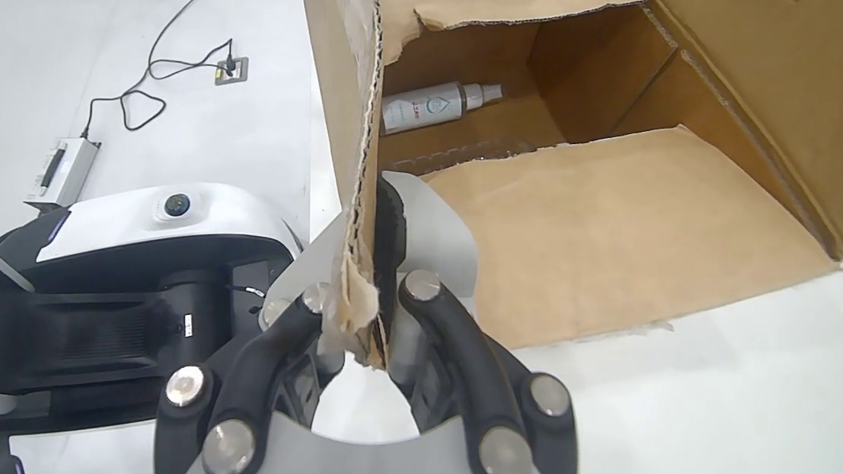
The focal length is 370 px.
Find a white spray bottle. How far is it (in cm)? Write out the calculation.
Position in the image: (434, 104)
Edges: (438, 86), (446, 122)
Size in pixels = √((446 − 438)² + (122 − 86)²) = 37 px
True size ≈ 3.8 cm
Depth = focal length × true size / size in pixels = 370 × 3.8 / 37 = 38.0 cm
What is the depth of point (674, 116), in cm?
23.4
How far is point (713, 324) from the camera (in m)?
0.293
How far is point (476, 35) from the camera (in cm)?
38.6
